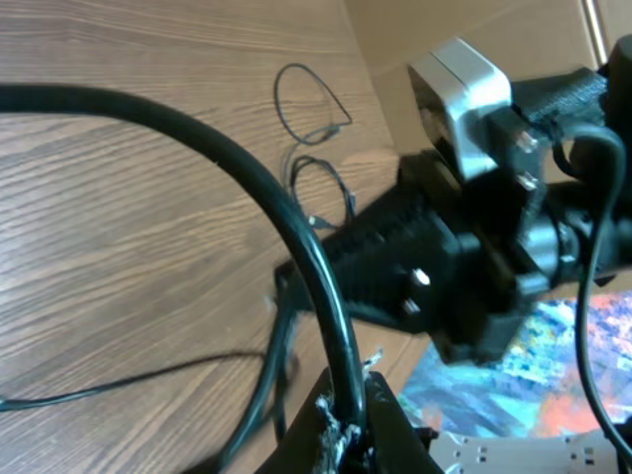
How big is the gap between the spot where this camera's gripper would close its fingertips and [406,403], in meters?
1.277

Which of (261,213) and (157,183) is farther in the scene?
(261,213)

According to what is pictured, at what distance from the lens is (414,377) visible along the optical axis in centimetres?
120.6

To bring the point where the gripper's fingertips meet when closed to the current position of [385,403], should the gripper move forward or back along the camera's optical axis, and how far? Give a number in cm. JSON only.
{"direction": "back", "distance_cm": 2.2}

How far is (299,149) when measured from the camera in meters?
0.697

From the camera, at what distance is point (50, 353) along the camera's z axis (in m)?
0.373

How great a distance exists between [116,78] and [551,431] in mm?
1179

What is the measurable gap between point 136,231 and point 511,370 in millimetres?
951

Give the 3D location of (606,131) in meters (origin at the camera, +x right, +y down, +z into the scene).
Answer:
(0.124, -0.045, 0.170)

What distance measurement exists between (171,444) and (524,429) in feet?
3.218

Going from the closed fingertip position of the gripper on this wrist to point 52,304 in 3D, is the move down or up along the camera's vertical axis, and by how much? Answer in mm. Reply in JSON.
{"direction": "down", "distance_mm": 23}

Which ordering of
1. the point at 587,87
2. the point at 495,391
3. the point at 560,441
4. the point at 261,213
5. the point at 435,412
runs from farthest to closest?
1. the point at 435,412
2. the point at 495,391
3. the point at 261,213
4. the point at 560,441
5. the point at 587,87

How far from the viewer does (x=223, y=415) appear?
0.484 m

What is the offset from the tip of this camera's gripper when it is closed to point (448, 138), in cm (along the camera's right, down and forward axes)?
(4.3, -7.2, 6.9)

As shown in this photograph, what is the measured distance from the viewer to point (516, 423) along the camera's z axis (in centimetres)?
107.2

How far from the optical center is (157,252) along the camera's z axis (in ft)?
1.535

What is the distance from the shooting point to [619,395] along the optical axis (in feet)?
2.962

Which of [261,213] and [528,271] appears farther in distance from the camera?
[261,213]

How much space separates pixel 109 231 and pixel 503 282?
38.2 centimetres

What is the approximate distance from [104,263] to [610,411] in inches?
42.67

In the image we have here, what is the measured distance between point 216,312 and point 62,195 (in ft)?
0.644

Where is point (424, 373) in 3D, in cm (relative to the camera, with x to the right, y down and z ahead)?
(30.7, 38.4, 118.0)

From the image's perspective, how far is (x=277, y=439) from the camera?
0.530m

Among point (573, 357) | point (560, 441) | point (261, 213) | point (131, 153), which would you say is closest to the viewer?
point (560, 441)

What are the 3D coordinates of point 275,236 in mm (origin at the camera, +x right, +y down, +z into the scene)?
(-55, -1, 611)

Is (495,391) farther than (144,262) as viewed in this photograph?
Yes

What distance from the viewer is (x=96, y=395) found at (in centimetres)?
39.3
